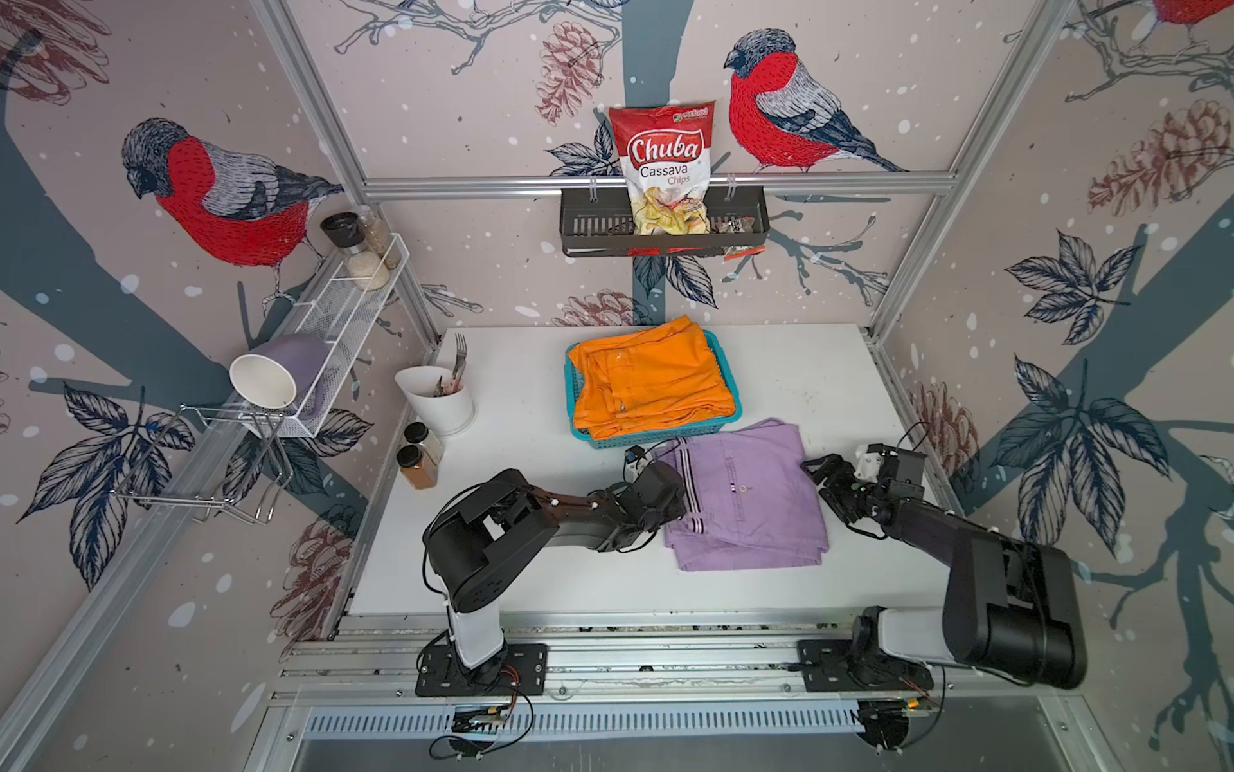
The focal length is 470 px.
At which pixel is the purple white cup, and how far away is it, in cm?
(276, 373), 61.8 cm
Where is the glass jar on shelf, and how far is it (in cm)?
(377, 236), 86.6 cm
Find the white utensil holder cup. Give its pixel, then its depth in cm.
(452, 413), 99.0 cm
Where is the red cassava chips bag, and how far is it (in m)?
(664, 150), 0.815 m
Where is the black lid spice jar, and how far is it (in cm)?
(346, 229), 79.5 cm
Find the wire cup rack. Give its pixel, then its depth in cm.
(213, 462), 59.5 cm
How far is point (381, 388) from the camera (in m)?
1.052
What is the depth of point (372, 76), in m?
0.806
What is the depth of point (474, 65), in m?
0.816
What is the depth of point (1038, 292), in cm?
77.6
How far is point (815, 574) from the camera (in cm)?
85.6
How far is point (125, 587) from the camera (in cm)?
48.9
